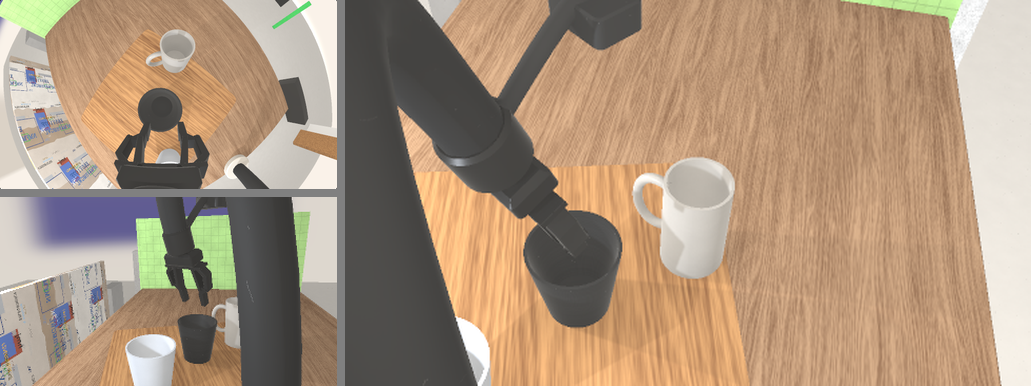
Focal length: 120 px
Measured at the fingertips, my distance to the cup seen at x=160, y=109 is 0.133 m.
